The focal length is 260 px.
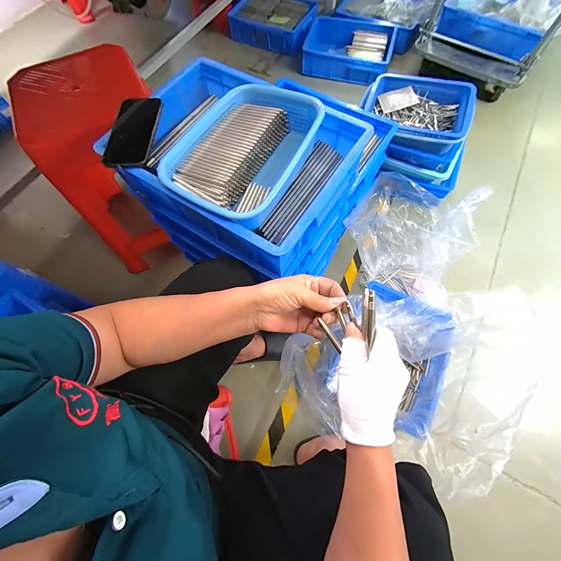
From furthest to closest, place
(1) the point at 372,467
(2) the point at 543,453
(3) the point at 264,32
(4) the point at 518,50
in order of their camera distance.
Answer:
(3) the point at 264,32 > (4) the point at 518,50 > (2) the point at 543,453 > (1) the point at 372,467

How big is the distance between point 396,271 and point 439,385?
1.227 ft

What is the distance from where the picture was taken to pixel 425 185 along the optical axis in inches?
36.20

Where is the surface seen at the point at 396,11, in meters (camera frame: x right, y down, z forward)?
(0.581, -1.347, 1.300)

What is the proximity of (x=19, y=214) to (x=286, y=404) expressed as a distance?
3.816 ft

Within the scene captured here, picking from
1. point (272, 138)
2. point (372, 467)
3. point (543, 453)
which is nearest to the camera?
point (372, 467)

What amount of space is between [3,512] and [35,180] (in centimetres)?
116.0

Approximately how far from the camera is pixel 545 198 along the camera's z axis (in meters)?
0.966

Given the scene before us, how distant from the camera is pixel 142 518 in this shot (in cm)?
20.5

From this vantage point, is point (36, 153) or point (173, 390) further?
point (36, 153)

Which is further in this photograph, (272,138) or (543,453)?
(543,453)

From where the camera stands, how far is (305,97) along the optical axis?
0.477m

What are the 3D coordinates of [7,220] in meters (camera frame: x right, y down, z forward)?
(-0.994, -0.218, 0.947)

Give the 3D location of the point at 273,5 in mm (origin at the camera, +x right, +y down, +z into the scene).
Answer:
(-36, -1499, 1415)

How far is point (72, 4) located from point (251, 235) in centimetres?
225.5

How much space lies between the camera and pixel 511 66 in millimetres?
1014

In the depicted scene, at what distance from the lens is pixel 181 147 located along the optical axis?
17.90 inches

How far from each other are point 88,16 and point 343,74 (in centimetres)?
140.2

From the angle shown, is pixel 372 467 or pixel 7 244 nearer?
pixel 372 467

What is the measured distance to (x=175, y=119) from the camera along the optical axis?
56.1 cm

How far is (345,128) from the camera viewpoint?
0.481 meters

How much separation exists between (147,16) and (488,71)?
5.891 feet

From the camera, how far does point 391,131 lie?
723 mm
